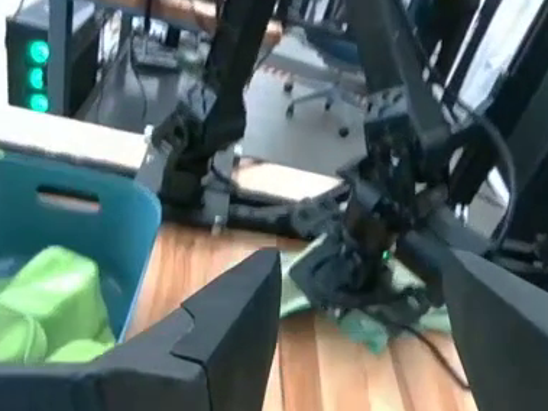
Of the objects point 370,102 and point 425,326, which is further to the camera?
point 425,326

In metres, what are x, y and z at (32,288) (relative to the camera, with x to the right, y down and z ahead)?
(-0.194, 0.067, 0.403)

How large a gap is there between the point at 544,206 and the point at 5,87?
276.7cm

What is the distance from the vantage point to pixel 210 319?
7.2 centimetres

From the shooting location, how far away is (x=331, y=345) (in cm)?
52.8

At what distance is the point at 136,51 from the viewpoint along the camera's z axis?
262.3 cm

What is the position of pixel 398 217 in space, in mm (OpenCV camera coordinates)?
(110, 11, 404)

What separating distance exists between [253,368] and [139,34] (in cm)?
288.0

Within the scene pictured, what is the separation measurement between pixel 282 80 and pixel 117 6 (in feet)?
6.572

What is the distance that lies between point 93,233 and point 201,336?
1.512 feet

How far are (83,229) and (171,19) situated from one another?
1.177 metres

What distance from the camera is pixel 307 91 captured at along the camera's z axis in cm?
328.7

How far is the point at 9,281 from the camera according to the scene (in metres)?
0.411

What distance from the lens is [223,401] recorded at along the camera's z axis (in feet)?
0.215

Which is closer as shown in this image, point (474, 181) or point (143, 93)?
point (474, 181)

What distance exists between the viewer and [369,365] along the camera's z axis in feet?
1.700

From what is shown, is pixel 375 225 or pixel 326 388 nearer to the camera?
pixel 375 225

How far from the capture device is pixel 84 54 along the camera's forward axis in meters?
1.988

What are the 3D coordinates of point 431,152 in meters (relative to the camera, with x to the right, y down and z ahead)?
(0.128, -0.043, 0.367)

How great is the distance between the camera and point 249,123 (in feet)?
9.042

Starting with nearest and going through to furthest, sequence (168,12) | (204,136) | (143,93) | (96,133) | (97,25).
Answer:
(204,136)
(96,133)
(168,12)
(97,25)
(143,93)

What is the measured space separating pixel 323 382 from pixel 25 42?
2.017m

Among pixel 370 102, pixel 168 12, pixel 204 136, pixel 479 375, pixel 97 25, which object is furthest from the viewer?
pixel 97 25
